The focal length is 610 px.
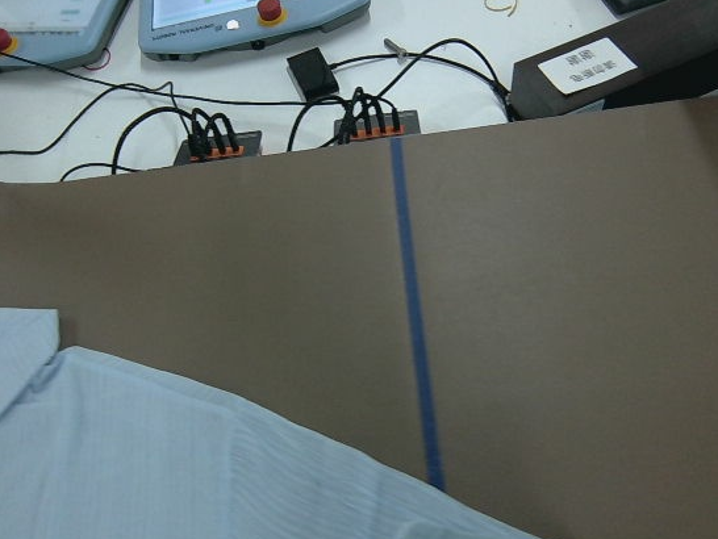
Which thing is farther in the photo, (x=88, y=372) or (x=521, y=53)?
(x=521, y=53)

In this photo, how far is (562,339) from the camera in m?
0.432

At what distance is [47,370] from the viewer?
0.462 meters

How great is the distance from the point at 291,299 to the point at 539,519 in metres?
0.231

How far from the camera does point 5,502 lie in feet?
1.382

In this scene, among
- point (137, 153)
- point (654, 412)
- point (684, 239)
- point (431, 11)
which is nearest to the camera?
point (654, 412)

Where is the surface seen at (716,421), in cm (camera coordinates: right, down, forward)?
(23.0, 9.8, 39.4)

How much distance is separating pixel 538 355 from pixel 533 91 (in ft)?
0.964

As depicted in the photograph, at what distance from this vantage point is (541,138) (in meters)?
0.519

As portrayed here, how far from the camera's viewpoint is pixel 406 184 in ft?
1.682

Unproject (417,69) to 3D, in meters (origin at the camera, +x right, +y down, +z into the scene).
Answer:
(0.070, -0.239, 0.720)

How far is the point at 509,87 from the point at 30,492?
60.0cm

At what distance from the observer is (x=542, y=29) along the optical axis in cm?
72.7

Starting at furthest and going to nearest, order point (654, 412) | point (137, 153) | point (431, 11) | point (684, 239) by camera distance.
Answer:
point (431, 11)
point (137, 153)
point (684, 239)
point (654, 412)

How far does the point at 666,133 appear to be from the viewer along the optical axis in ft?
1.660

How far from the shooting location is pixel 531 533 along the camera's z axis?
0.375m

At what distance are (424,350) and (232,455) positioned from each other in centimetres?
15.2

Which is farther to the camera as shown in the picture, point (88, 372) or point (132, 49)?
point (132, 49)

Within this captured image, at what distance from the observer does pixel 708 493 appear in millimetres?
374

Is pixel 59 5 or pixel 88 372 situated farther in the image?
pixel 59 5

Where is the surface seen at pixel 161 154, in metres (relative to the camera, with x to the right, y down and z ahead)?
(-0.230, -0.134, 0.702)

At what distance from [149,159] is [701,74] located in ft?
1.968

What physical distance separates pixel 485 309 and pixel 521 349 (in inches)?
1.51
